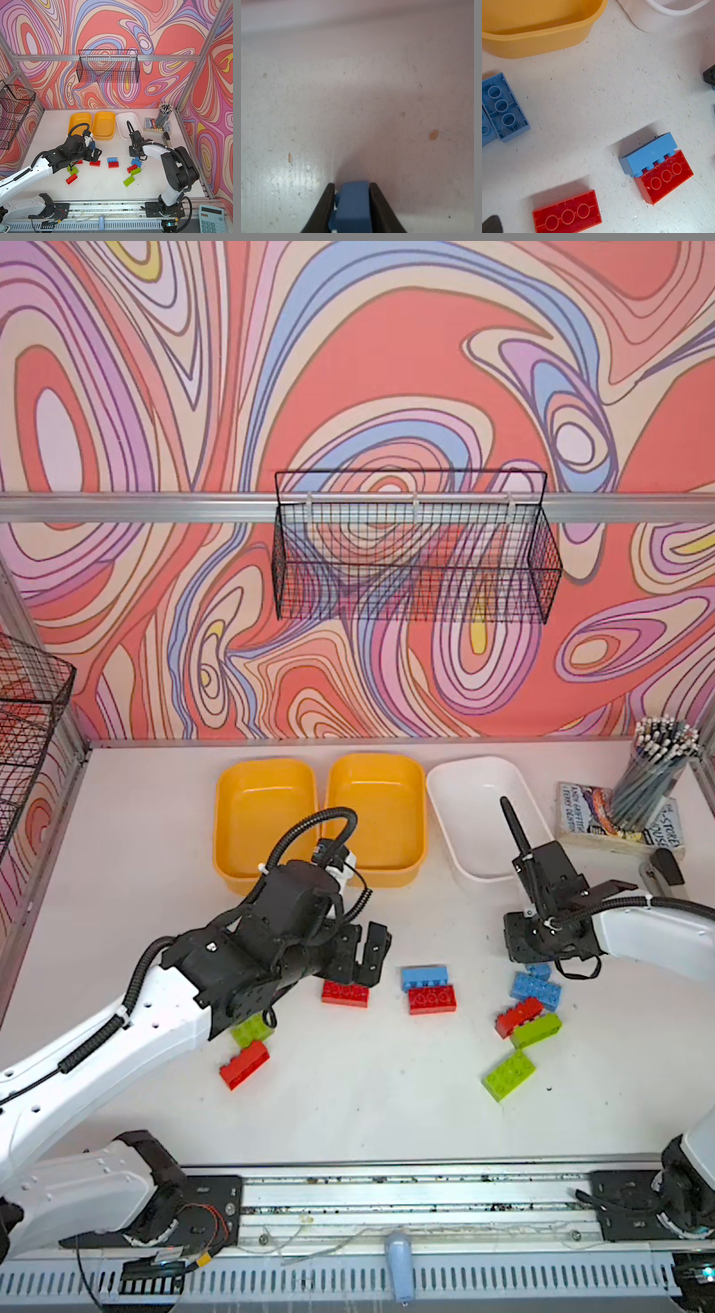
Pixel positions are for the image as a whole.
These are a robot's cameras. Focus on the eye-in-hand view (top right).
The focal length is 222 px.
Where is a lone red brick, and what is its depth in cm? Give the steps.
Location: (567, 218)
Opposite edges: (535, 230), (598, 206)
Size in the image = sqrt((598 - 535)^2 + (230 - 206)^2) = 67 px
Physical size ≈ 6.5 cm
Distance from the camera = focal length * physical size / size in the image = 222 * 6.5 / 67 = 21.5 cm
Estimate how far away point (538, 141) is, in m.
0.255
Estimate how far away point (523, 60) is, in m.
0.276
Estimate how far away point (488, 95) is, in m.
0.244
